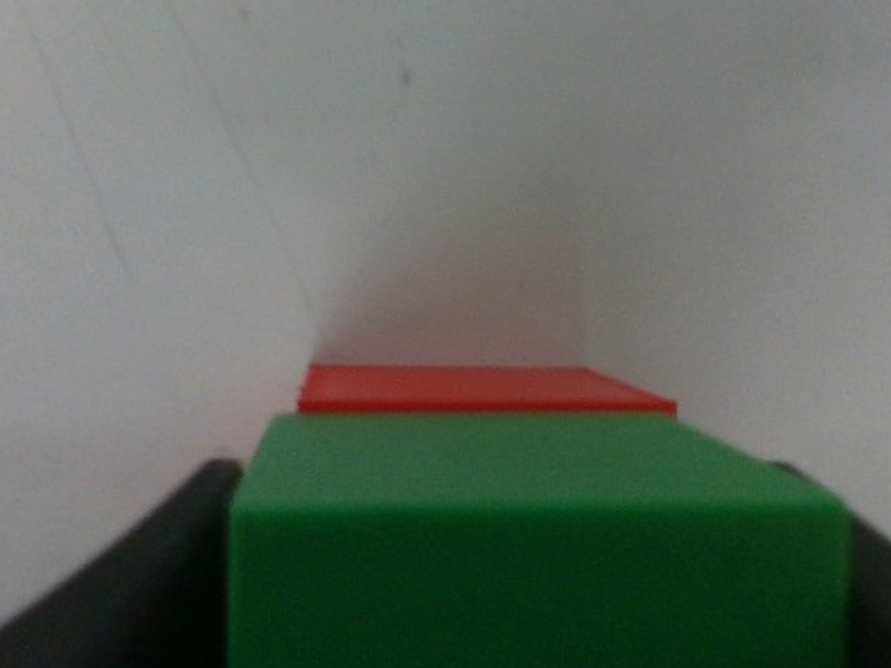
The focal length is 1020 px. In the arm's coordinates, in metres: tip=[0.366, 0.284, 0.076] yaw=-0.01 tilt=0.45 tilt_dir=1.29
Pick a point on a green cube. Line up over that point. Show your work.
Green cube: at (533, 545)
Going straight down, the gripper lands at: (478, 555)
Error right in the picture ≈ -0.001 m
Error up in the picture ≈ 0.007 m
Picture right, in the arm's axes = (cos(yaw), sin(yaw)) = (cos(-0.01), sin(-0.01)) = (1.000, -0.010)
Picture up, in the arm's axes = (-sin(yaw), cos(yaw)) = (0.010, 1.000)
Move = error right × picture right + error up × picture up = -0.001 × (1.000, -0.010) + 0.007 × (0.010, 1.000) = (-0.001, 0.007) m
Target = tip + move = (0.366, 0.284) + (-0.001, 0.007) = (0.365, 0.291) m
Distance to move = √((-0.001)² + 0.007²) = 0.007 m
Already lined up (within 0.02 m)? 0.007 < 0.02, so yes
